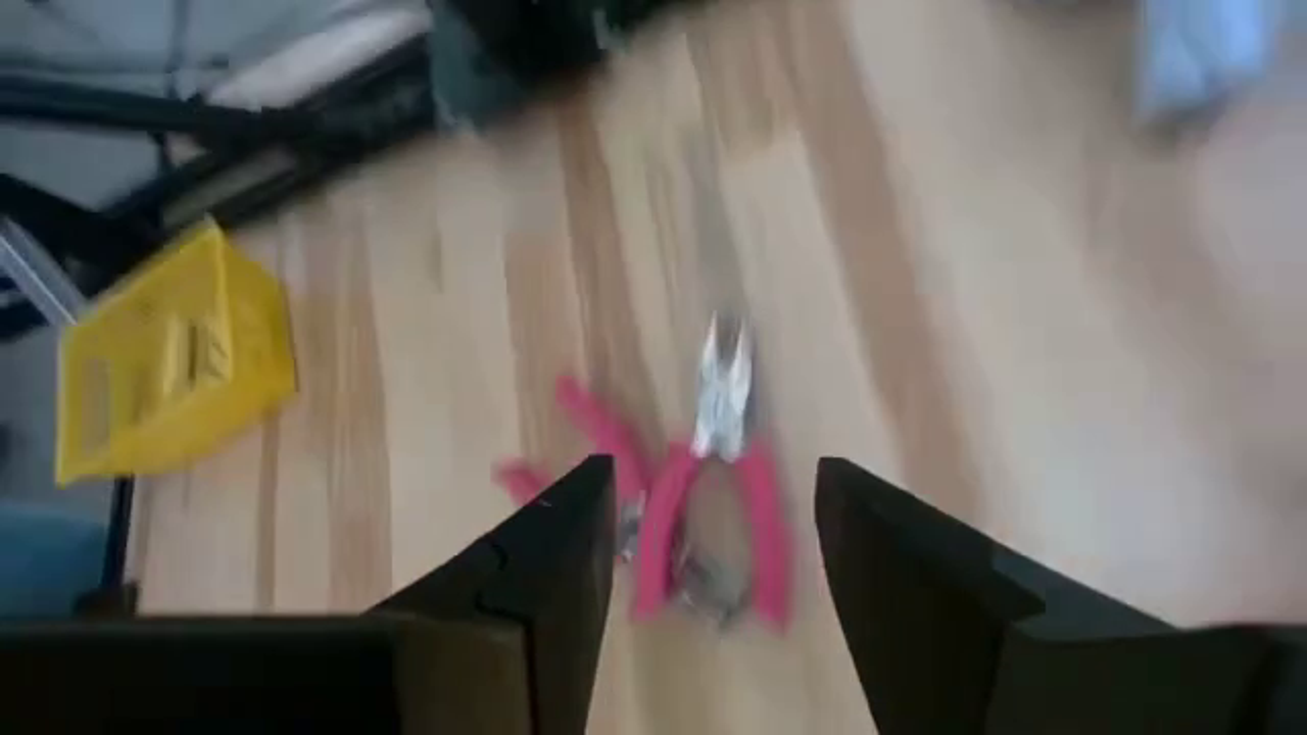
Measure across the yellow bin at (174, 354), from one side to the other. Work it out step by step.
Actual size ≈ 12.8 cm
Opposite edges: (103, 296), (216, 447)
Size in the image = √((216 − 103)² + (447 − 296)²) = 189 px
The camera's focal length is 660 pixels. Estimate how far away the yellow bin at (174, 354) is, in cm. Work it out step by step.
Depth = focal length × actual size / size in the image = 660 × 12.8 / 189 = 44.7 cm
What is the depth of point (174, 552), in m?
0.43
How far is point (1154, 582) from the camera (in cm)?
22.3
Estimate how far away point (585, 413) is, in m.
0.32
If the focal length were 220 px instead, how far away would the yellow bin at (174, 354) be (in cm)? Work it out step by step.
Depth = focal length × actual size / size in the image = 220 × 12.8 / 189 = 14.9 cm
